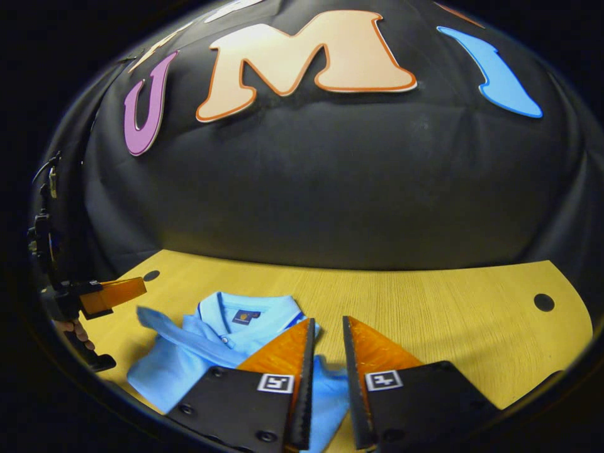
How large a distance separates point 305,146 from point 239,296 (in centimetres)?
29.4

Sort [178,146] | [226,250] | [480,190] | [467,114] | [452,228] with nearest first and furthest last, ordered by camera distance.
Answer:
[467,114] < [480,190] < [452,228] < [178,146] < [226,250]

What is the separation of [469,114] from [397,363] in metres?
0.344

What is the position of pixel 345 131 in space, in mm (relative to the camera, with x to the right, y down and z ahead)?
(54, -149, 242)

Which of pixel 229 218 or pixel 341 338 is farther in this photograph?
pixel 229 218

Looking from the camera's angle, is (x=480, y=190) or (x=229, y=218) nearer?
(x=480, y=190)

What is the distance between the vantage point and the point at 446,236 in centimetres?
26.8

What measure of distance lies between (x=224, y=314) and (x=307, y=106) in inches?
14.75

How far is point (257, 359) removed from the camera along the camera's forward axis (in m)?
0.082

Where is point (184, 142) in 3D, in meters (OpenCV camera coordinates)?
(-0.235, -0.183, 0.310)

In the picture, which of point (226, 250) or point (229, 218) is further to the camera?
point (226, 250)

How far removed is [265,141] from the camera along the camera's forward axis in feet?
0.913

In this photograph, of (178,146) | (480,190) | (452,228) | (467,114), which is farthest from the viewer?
(178,146)

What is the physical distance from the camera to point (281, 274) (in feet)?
1.248

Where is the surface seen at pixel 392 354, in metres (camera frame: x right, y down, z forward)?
(0.044, 0.076, 0.076)

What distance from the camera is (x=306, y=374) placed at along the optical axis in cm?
6.9

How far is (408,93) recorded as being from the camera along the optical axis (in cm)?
18.9

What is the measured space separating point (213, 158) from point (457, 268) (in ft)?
1.661

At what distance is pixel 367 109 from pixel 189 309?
0.461 metres

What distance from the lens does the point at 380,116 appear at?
219mm

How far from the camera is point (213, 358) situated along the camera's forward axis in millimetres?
170

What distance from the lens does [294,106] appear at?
243 mm

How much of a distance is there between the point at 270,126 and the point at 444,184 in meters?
0.275
